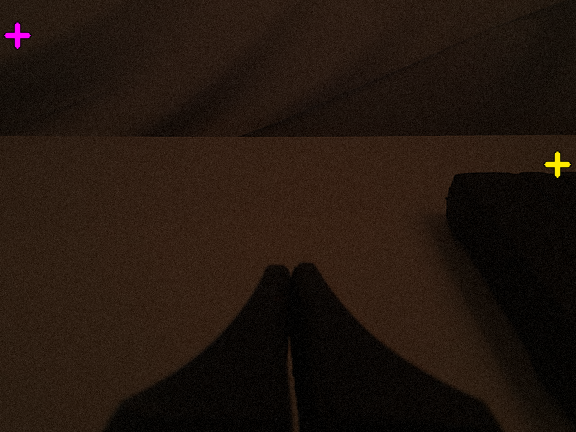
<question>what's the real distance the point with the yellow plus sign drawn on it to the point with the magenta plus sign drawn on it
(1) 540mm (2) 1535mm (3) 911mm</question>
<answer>3</answer>
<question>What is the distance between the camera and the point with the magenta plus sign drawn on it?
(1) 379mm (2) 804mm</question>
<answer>2</answer>
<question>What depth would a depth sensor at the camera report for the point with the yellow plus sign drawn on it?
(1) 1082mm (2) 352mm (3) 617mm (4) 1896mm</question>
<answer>3</answer>
